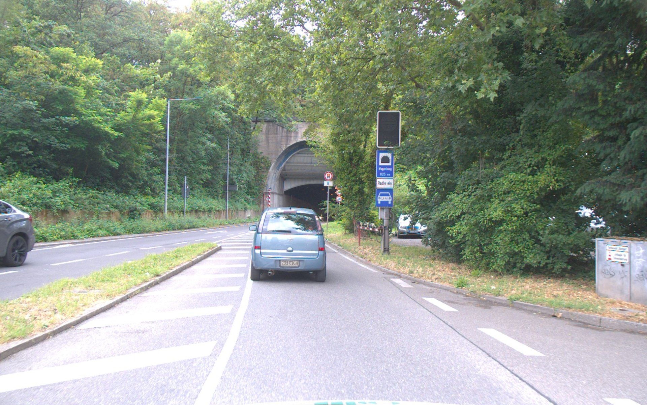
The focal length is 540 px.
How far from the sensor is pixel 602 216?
12393mm

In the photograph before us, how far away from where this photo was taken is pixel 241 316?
776 centimetres

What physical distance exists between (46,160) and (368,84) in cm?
1704

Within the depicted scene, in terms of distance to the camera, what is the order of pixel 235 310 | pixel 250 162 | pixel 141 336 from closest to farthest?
1. pixel 141 336
2. pixel 235 310
3. pixel 250 162

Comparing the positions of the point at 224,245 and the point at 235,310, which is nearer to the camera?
the point at 235,310

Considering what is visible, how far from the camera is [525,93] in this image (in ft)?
41.0

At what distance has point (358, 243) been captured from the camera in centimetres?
2309

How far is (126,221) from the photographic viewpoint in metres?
30.1

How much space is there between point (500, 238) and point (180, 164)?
3686 centimetres

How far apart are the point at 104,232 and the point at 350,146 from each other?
42.3 feet

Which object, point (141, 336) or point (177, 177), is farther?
point (177, 177)

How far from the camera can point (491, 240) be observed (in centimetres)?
1314

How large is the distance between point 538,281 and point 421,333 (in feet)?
18.1

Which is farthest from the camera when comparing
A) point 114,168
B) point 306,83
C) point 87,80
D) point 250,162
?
point 250,162

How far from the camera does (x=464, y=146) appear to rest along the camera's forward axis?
14.1m

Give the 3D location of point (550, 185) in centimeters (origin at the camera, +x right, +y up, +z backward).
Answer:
(518, 30, -1275)

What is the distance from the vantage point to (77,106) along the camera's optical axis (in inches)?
1049

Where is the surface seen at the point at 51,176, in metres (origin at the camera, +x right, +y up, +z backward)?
(-13.89, 1.11, -27.19)

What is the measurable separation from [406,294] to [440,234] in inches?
153

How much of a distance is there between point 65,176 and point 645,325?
29.4 m

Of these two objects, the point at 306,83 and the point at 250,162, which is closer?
the point at 306,83

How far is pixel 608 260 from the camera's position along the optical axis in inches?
383

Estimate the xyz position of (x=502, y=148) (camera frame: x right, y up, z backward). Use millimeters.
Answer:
(4386, 1217, -13699)
